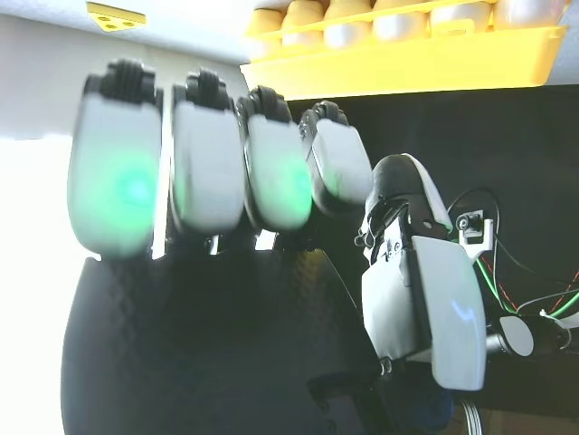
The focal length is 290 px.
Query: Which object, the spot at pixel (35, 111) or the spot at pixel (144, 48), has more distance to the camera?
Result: spot at pixel (144, 48)
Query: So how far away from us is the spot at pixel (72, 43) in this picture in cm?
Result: 33.4
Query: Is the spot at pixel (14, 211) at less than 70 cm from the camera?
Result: Yes.
